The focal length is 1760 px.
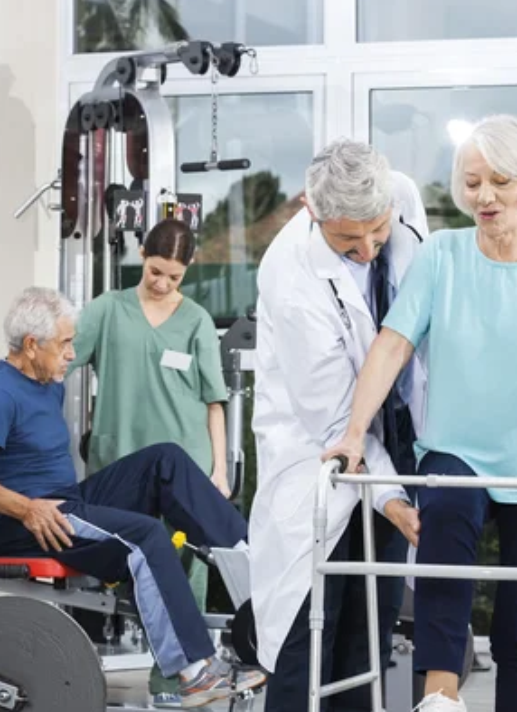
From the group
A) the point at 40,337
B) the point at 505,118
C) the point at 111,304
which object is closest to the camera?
the point at 505,118

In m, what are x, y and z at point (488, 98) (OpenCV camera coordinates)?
(0.89, -0.99, 6.78)

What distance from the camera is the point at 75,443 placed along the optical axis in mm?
5960

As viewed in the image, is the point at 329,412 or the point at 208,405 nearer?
the point at 329,412

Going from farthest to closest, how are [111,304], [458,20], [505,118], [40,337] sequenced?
[458,20] → [111,304] → [40,337] → [505,118]

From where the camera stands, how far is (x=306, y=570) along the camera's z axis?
3.46 m

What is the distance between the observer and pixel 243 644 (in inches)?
180

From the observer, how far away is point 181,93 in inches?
276

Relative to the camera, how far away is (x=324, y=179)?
131 inches

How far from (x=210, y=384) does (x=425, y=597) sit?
2.36 m

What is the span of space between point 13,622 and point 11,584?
111 centimetres

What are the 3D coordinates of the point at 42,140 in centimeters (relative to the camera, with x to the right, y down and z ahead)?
(-86, -86, 710)

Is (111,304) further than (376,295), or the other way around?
(111,304)

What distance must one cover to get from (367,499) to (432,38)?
148 inches

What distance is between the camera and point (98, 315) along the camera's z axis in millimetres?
5548

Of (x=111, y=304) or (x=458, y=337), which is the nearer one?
(x=458, y=337)

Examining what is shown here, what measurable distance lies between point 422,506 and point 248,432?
12.2 ft

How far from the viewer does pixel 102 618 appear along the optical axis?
558 centimetres

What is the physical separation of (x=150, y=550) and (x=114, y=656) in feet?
4.71

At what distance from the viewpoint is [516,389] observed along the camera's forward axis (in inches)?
131

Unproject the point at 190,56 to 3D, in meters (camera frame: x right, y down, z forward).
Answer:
(-0.22, -0.99, 5.87)

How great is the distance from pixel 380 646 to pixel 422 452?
0.54 metres

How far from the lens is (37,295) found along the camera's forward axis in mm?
4718
